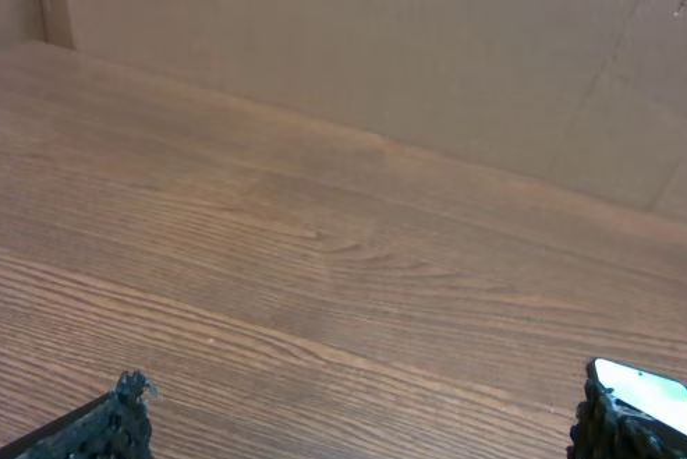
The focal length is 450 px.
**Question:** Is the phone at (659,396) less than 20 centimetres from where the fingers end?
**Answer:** No

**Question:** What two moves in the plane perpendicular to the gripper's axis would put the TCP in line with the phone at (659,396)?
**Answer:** 21.3 centimetres to the right, then 16.6 centimetres down

